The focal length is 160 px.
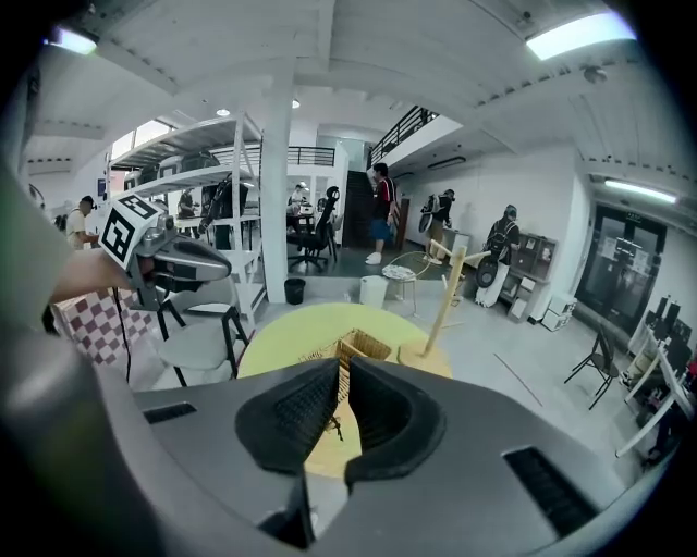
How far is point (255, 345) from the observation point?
45.4cm

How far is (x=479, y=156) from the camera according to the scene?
237.8cm

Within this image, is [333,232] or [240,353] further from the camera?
[333,232]

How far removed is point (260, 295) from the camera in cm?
183.7

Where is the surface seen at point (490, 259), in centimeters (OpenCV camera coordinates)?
(199.7, -21.8, 185.8)

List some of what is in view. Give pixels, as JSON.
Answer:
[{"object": "box", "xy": [358, 349]}]

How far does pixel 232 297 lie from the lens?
804 millimetres

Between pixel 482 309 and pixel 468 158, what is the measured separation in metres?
3.21

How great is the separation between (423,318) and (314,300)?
1.39m

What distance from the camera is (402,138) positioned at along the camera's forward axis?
3600 millimetres

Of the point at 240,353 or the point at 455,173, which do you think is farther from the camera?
the point at 455,173

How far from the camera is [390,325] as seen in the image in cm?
60.6

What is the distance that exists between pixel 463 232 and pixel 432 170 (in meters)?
2.15

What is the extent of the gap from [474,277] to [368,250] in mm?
2178

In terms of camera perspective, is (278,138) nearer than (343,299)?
Yes

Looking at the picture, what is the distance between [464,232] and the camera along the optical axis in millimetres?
3125

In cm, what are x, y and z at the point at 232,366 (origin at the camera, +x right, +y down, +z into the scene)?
(-60.9, 48.5, 70.5)

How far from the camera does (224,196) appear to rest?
1008 millimetres
